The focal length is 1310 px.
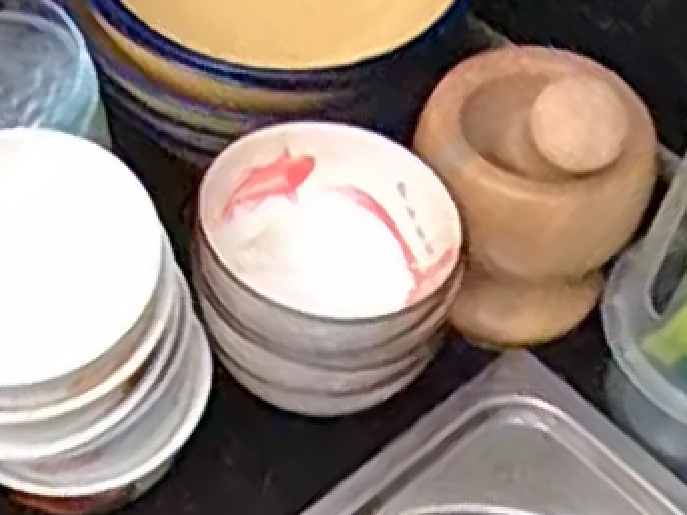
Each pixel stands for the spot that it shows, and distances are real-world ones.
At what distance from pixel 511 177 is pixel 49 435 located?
21.8 centimetres

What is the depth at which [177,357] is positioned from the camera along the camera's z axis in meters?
0.51

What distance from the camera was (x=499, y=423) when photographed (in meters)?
0.61

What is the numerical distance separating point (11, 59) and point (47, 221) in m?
0.17

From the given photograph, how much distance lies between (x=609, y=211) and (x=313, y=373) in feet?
0.48

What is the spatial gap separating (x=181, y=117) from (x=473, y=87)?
5.36 inches

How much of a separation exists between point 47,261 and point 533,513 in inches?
10.13

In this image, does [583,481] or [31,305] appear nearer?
[31,305]

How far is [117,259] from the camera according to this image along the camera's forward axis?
474 mm

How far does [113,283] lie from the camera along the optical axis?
0.47 meters

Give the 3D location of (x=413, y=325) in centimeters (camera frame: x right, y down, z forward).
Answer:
(2.8, 2.8, 54.9)

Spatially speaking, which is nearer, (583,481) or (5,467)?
(5,467)

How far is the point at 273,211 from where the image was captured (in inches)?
23.11

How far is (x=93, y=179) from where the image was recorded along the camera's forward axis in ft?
1.60

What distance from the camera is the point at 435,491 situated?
23.58 inches

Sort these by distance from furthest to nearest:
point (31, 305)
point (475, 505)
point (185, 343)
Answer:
point (475, 505), point (185, 343), point (31, 305)

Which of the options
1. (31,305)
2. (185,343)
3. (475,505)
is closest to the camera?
(31,305)

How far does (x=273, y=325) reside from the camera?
1.737ft

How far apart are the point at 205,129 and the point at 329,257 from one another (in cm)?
8.6

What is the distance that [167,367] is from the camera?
507mm

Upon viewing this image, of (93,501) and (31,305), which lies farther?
(93,501)

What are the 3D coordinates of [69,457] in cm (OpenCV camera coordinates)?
(-10.7, 7.8, 50.6)

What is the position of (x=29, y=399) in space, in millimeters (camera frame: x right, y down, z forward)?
(-112, 51, 463)
